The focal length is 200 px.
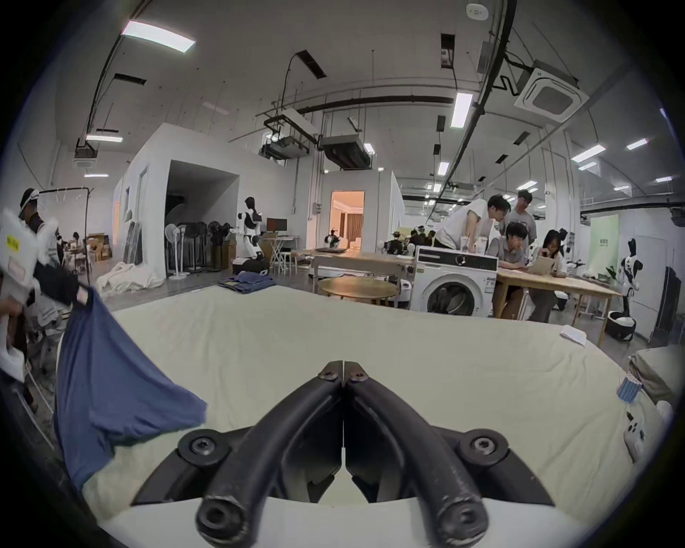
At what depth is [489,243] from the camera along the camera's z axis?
1.757m

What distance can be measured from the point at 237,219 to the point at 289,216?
291.8 cm

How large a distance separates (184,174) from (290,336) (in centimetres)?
517.8

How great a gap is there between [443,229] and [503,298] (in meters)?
0.929

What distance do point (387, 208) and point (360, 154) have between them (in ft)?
6.010

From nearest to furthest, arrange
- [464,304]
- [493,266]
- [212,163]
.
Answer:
[493,266] < [464,304] < [212,163]

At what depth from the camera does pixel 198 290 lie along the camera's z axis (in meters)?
0.858

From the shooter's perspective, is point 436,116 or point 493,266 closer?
point 493,266

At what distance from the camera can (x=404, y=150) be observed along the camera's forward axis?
7.467 m

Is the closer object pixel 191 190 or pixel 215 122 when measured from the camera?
pixel 215 122

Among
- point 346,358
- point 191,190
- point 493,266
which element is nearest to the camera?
point 346,358

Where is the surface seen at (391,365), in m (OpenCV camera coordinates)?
(0.122, 0.226, 0.460)

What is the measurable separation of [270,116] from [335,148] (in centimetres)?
195.6

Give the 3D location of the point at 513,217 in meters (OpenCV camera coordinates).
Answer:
(1.993, -0.657, 1.758)

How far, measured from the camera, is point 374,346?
552mm

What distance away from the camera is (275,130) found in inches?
170.17

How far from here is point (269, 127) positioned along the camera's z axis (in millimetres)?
4033

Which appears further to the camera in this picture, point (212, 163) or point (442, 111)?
point (442, 111)

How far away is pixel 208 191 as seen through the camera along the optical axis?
4.655m

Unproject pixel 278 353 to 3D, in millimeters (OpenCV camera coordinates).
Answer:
(-162, 202, 476)

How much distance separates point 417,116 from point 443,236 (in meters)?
5.904

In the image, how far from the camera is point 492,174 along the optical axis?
6.664 metres

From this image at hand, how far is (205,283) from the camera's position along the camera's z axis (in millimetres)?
3040
